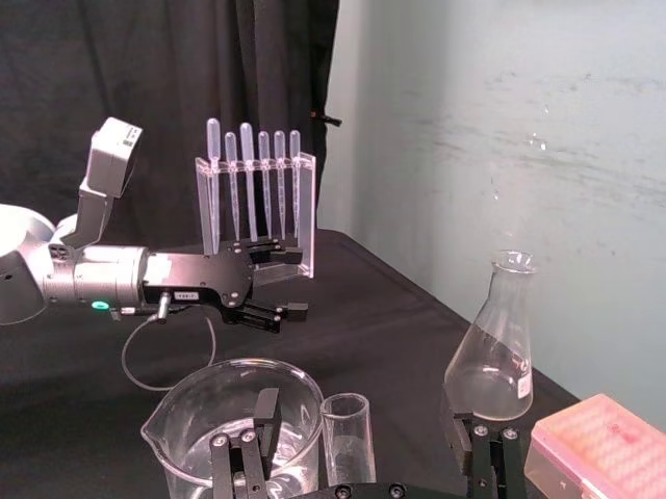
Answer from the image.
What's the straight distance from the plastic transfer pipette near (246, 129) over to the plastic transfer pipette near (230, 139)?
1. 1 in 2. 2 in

1. 1 in

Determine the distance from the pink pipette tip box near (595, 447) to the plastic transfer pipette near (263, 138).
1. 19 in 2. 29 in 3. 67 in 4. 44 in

1. 19 in

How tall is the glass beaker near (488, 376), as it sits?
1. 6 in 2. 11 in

1. 6 in

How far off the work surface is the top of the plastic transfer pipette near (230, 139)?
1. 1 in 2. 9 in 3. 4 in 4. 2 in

2. 9 in

